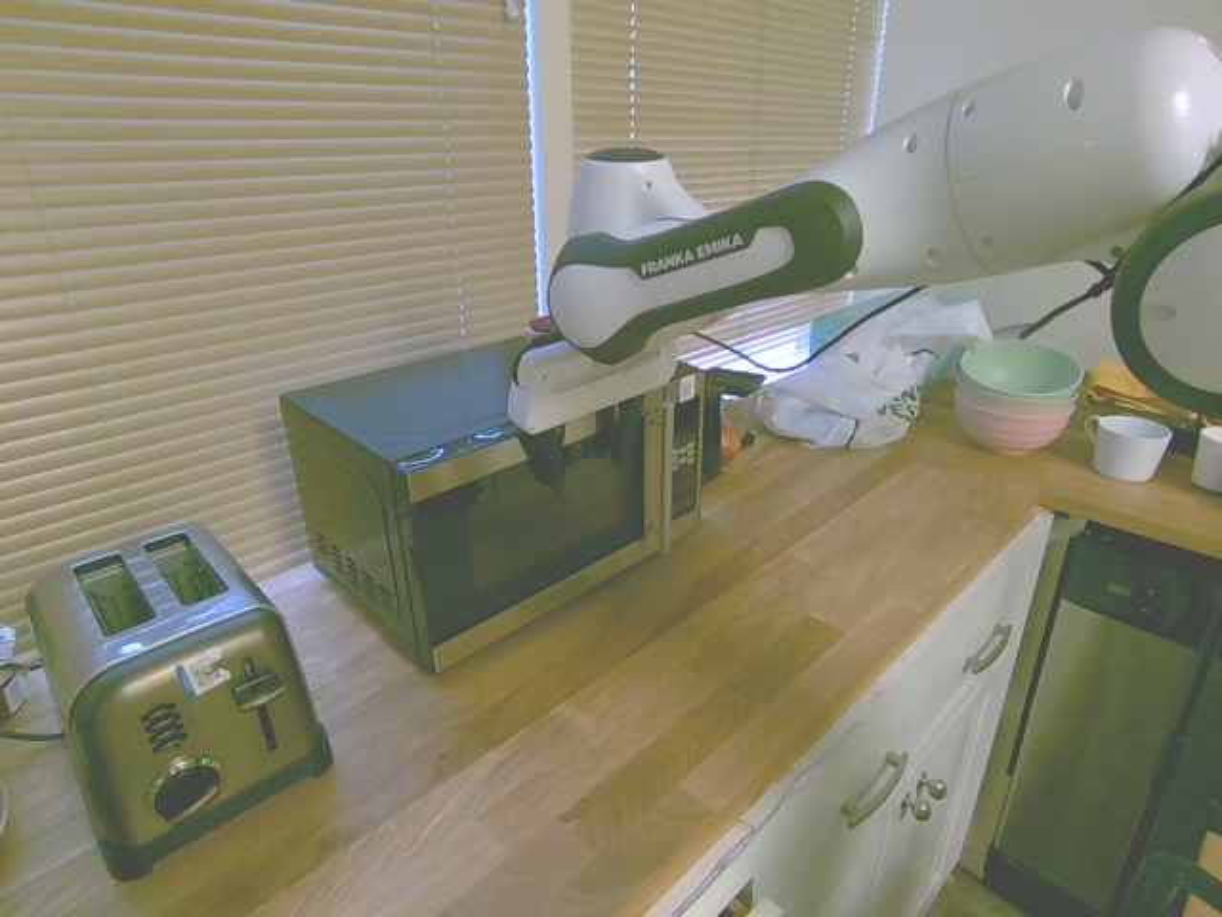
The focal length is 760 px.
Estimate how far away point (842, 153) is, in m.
0.450
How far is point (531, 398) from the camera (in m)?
0.705
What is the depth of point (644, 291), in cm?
52.6
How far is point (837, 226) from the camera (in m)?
0.434
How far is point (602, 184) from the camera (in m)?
0.625
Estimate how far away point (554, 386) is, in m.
0.719
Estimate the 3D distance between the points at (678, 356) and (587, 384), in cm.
12.1
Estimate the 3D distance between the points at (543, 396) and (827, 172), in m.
0.347
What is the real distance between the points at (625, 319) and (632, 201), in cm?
14.0
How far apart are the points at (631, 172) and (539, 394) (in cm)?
21.2
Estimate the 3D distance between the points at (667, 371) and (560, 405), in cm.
14.3
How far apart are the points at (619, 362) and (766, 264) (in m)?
0.152
